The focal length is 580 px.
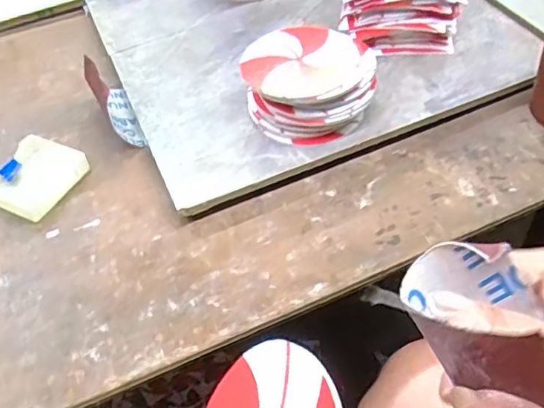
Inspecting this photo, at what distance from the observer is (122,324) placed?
434 mm

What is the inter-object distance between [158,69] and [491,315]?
510 mm

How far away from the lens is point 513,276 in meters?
0.19

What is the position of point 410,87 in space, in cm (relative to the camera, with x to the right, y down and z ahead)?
(13.2, -11.0, 55.1)

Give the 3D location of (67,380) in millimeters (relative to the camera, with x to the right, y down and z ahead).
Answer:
(-141, 122, 410)

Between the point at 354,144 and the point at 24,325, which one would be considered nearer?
the point at 24,325

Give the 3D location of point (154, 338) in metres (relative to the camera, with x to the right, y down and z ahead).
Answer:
(-0.084, 0.097, 0.424)

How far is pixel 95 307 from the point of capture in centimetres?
44.6

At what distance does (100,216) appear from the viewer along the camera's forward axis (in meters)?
0.51

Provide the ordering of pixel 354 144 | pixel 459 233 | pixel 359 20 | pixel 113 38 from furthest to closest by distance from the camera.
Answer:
pixel 113 38 > pixel 359 20 > pixel 354 144 > pixel 459 233

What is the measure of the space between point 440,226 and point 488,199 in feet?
0.17

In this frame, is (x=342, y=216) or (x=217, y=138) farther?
(x=217, y=138)

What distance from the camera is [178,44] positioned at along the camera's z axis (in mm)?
640

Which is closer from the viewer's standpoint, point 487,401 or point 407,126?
point 487,401

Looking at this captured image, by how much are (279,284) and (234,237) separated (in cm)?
6.1

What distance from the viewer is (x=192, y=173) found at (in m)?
0.50

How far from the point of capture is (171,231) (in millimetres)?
490

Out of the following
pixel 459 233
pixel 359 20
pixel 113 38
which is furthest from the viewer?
pixel 113 38

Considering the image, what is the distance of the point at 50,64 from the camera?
0.67 m

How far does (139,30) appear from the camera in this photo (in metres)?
0.67

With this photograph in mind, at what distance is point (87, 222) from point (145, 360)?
14.6 cm

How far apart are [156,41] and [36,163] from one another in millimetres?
197

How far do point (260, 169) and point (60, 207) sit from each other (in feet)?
0.59
